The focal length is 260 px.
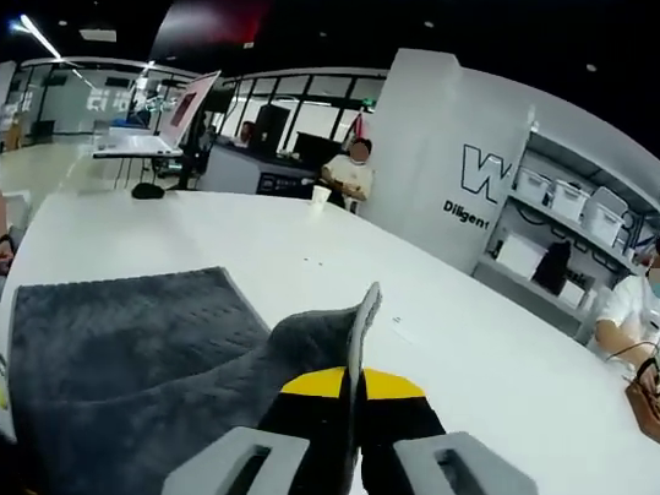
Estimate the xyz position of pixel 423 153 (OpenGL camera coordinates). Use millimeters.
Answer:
(954, 980, -2441)

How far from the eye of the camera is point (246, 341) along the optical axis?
0.874 ft

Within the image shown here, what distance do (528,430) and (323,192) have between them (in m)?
0.991

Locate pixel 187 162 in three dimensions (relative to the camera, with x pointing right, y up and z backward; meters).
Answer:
(-0.449, 0.267, -0.696)

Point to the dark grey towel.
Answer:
(125,360)

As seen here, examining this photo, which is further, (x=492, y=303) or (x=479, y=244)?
(x=479, y=244)

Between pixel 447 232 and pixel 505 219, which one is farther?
pixel 447 232

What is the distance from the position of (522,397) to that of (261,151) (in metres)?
2.996

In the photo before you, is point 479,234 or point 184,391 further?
point 479,234

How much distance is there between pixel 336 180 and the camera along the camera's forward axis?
2.400 m

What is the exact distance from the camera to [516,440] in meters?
0.202

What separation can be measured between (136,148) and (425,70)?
9.431 ft

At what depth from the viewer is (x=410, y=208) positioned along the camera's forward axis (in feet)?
8.624

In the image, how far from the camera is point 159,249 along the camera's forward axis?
384mm

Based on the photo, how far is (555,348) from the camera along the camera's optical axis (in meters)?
0.493

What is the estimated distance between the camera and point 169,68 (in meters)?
4.069

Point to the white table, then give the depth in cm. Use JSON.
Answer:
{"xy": [307, 251], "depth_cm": 59.6}

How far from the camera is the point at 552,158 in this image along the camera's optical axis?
159.8 cm

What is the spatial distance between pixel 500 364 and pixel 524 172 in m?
1.917
